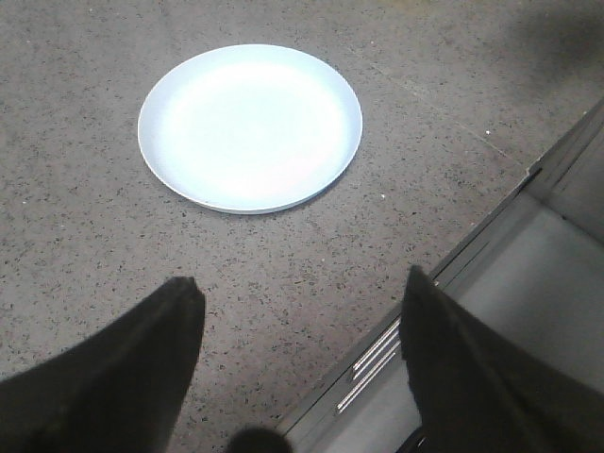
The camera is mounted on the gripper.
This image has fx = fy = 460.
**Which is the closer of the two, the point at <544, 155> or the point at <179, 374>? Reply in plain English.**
When the point at <544, 155> and the point at <179, 374> are compared by distance to the camera, the closer is the point at <179, 374>.

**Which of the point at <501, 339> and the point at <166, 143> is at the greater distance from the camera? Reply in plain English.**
Out of the point at <501, 339> and the point at <166, 143>, the one further from the camera is the point at <166, 143>.

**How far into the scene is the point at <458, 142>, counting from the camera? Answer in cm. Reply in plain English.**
In this image, the depth of the point at <458, 142> is roughly 39.6 cm.

